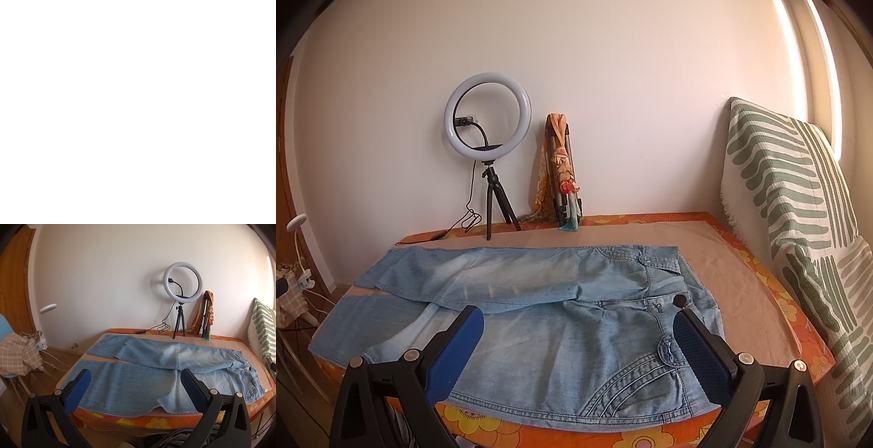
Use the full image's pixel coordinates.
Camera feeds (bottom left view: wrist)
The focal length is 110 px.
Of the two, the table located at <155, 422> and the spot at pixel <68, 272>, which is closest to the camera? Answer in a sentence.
Of the table located at <155, 422> and the spot at pixel <68, 272>, the shallower in depth is the table located at <155, 422>.
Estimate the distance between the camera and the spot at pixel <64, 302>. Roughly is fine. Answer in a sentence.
The spot at pixel <64, 302> appears at a camera distance of 816mm.
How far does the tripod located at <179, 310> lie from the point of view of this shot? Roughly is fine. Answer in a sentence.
From the lens, the tripod located at <179, 310> is about 594mm away.
